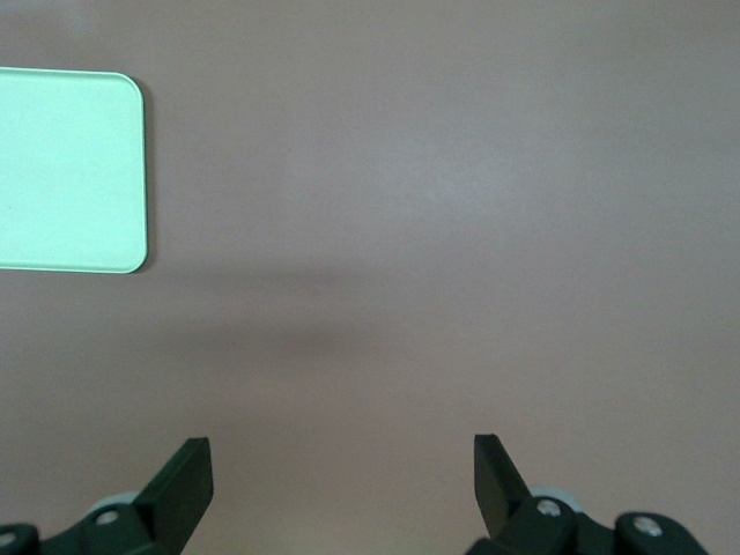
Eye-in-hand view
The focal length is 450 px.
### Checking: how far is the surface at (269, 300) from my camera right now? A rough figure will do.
0.63 metres

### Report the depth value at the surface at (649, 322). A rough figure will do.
0.64 metres

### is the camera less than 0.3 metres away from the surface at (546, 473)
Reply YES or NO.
NO

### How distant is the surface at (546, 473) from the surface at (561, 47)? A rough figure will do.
0.60 metres

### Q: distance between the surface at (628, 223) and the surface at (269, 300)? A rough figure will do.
0.51 metres

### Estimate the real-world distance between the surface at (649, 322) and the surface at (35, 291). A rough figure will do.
0.88 metres

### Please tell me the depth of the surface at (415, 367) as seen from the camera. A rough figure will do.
0.65 metres

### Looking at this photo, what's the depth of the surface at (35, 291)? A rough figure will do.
0.63 metres

